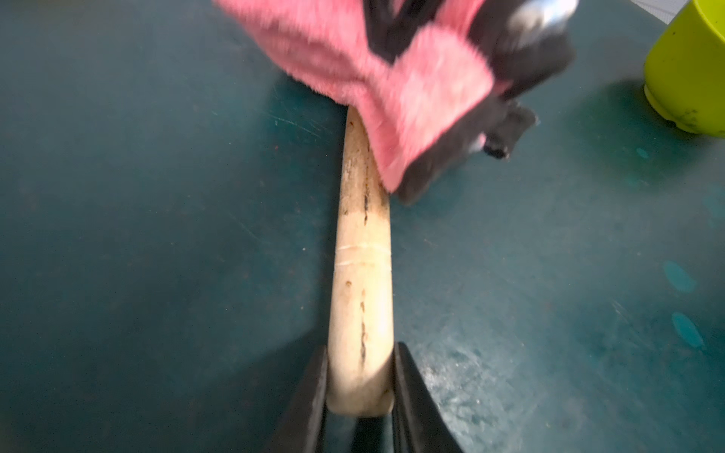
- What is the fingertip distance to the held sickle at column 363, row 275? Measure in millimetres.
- 33 millimetres
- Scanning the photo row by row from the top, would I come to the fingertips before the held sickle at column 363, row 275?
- no
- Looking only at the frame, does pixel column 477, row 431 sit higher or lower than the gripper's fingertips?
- lower
